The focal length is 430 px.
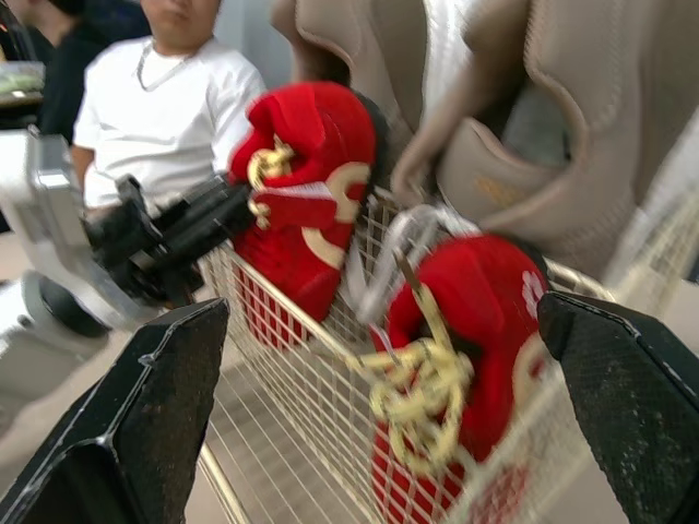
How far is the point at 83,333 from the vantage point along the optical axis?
0.785 ft

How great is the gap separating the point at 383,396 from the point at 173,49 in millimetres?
981

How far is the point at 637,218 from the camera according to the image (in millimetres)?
158

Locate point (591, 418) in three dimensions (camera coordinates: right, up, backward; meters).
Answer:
(0.047, -0.029, -0.082)

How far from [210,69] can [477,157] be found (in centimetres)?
87.5

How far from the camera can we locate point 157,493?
0.213 feet

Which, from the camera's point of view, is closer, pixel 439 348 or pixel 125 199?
pixel 439 348

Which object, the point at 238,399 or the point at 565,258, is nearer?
the point at 565,258

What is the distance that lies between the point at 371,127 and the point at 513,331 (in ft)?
0.424

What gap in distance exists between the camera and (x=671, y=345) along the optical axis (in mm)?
68

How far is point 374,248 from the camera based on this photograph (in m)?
0.232

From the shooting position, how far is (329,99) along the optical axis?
205 millimetres

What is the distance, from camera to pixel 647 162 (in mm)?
150

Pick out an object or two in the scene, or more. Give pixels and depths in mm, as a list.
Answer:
- white shirt (164, 115): 911 mm

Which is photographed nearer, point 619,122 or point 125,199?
point 619,122

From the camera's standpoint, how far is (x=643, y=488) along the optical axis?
2.65 inches

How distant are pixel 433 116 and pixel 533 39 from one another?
0.064m

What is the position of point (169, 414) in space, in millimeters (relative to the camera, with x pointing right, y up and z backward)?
(-29, -24, -69)
